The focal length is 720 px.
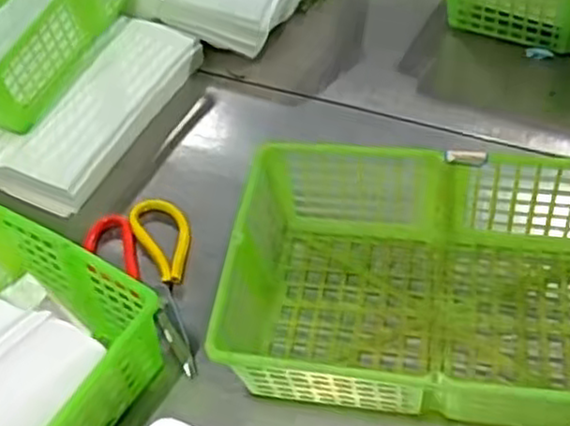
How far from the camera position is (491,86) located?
0.825 metres

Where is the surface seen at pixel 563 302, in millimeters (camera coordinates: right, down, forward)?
(244, 78, 638)

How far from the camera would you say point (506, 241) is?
0.675 meters

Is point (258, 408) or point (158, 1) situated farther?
point (158, 1)

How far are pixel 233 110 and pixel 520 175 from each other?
1.141ft

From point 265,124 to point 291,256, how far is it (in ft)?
0.604

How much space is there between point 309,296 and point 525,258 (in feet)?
0.662

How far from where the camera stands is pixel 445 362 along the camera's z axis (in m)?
0.613

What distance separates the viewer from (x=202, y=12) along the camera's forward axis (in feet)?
2.808

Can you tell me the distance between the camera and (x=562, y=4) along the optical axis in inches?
29.80

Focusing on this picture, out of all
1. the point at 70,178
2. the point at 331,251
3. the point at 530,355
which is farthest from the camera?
the point at 70,178

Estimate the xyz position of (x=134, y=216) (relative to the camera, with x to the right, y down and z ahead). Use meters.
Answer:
(-0.155, 0.003, 0.749)

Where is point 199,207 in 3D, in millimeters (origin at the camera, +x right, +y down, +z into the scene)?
(-90, -6, 760)

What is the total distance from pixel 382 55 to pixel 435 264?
0.411 m

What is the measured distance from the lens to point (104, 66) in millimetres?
824

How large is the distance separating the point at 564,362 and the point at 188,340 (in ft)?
1.070

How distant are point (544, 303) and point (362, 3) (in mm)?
482

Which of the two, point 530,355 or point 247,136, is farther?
point 247,136

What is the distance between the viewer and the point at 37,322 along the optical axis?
61.1 cm

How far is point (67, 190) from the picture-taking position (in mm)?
764

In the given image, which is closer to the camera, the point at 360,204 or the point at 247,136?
the point at 360,204

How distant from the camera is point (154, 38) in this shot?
0.866 meters

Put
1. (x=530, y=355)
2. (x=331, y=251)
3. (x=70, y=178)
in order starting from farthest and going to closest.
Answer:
1. (x=70, y=178)
2. (x=331, y=251)
3. (x=530, y=355)
